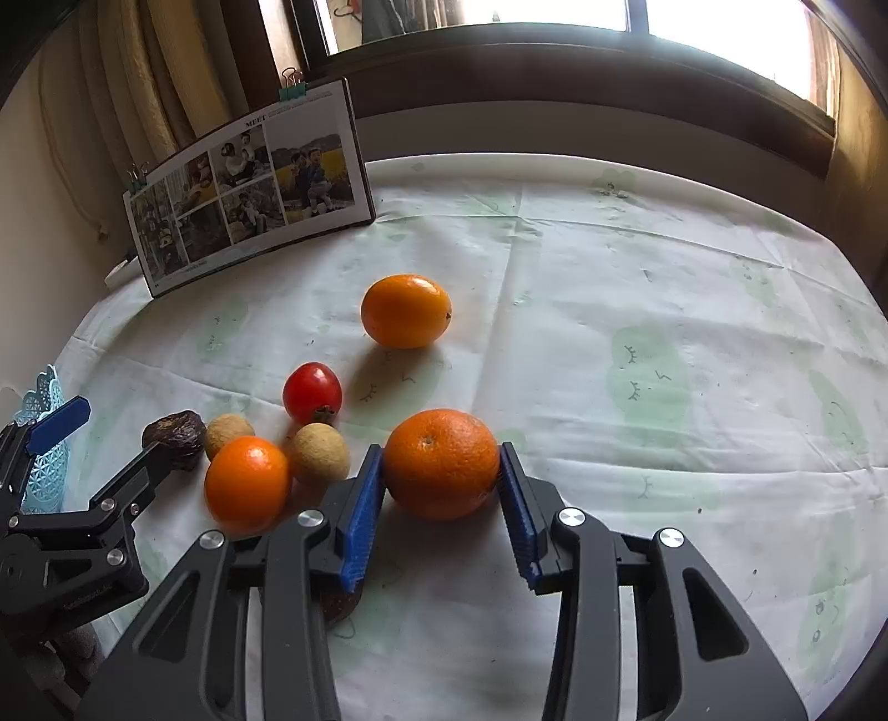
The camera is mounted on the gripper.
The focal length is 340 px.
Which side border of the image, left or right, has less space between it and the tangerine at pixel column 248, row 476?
left
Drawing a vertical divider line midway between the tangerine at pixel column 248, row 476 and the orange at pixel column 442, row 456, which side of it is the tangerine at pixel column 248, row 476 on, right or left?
left
